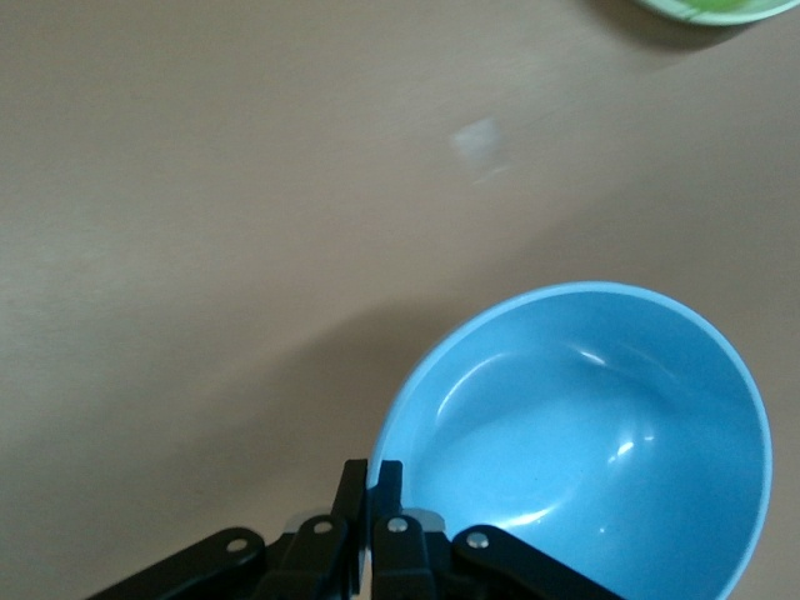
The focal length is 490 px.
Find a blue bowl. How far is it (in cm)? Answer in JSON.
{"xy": [588, 419], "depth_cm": 18.3}
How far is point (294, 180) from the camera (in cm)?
25.2
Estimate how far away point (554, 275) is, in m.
0.287
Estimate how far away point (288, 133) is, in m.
0.247
